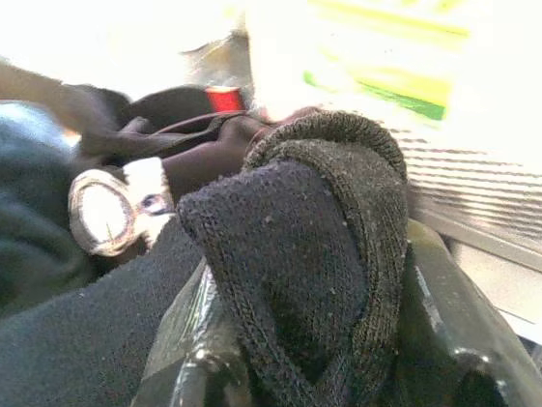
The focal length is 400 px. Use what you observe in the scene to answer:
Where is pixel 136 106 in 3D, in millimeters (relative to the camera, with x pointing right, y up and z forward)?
(-84, 61, 249)

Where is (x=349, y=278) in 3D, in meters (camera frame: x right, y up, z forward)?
(0.012, -0.012, 0.063)

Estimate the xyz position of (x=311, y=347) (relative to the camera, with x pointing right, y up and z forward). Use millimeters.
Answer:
(6, -23, 63)

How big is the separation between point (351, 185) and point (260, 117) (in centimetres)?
19.8

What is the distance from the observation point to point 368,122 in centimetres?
8.3

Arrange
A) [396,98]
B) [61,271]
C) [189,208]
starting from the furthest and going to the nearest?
[396,98], [61,271], [189,208]

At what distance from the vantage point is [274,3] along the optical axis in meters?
0.22

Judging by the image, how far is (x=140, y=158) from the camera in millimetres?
202

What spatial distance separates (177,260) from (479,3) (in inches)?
6.32

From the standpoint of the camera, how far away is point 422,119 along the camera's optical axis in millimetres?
225

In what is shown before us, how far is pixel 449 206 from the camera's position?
0.894 ft

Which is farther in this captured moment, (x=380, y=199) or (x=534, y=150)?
(x=534, y=150)

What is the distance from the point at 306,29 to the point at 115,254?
0.16 meters

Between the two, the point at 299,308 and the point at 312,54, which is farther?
the point at 312,54

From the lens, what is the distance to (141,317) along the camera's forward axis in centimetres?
10.5

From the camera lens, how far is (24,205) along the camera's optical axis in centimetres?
18.3

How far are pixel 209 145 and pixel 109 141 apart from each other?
0.05 metres

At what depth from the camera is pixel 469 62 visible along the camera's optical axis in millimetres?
184

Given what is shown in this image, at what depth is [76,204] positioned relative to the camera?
20.0cm

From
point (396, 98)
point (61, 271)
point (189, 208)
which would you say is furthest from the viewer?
point (396, 98)

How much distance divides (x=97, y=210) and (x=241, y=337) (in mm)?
161

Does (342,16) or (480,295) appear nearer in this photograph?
(480,295)
